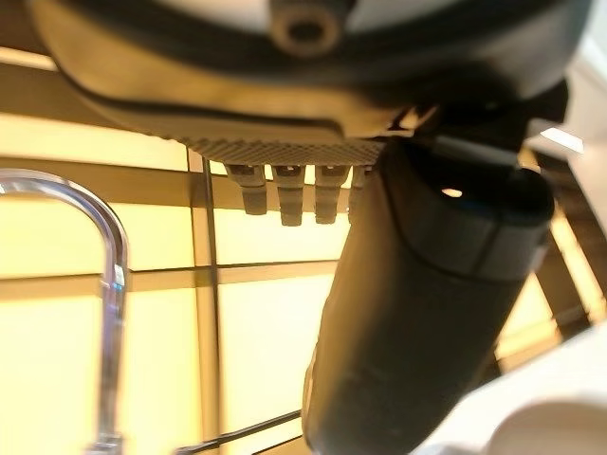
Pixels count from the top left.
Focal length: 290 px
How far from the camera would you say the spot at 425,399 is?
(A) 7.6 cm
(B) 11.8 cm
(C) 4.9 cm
A
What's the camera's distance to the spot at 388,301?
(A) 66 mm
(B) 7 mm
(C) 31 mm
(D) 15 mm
A
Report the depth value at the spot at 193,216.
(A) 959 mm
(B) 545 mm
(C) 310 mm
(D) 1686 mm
B
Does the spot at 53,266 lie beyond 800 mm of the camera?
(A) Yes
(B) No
B
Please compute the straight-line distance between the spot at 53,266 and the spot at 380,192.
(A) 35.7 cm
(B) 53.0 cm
B
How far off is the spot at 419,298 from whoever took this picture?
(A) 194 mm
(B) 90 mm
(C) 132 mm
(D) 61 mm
D
